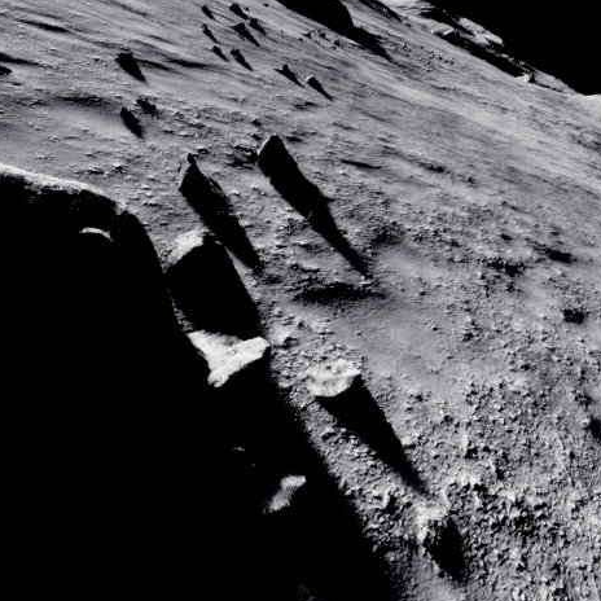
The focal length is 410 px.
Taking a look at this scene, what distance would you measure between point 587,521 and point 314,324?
2.51 m

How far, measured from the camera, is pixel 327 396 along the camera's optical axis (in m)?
2.95

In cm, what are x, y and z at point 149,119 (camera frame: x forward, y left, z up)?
(542, 196, 236)

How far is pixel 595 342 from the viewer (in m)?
5.31

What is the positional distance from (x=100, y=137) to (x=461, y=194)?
6560 millimetres

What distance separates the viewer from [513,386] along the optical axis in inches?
155

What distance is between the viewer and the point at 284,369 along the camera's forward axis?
3.07 meters

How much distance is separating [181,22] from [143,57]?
13.6ft

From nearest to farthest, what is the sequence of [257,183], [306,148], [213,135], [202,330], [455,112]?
[202,330], [257,183], [213,135], [306,148], [455,112]

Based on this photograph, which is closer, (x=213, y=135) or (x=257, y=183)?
(x=257, y=183)

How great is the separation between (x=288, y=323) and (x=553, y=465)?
2452mm

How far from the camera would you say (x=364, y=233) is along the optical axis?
5.24m

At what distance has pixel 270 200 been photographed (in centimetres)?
498

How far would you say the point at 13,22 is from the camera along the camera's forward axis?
20.2ft

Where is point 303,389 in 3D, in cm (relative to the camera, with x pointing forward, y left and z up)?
(300, -3, -63)

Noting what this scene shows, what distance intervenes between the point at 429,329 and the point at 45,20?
7.73 metres

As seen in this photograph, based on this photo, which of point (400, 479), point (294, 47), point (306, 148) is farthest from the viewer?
point (294, 47)

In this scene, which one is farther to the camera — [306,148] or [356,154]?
[356,154]

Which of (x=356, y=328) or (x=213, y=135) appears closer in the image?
(x=356, y=328)

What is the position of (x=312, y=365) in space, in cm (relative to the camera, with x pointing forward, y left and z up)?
(320, -10, -50)

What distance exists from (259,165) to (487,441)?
13.8 feet

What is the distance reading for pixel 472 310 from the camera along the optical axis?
476 centimetres

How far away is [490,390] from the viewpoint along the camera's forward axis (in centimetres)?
377
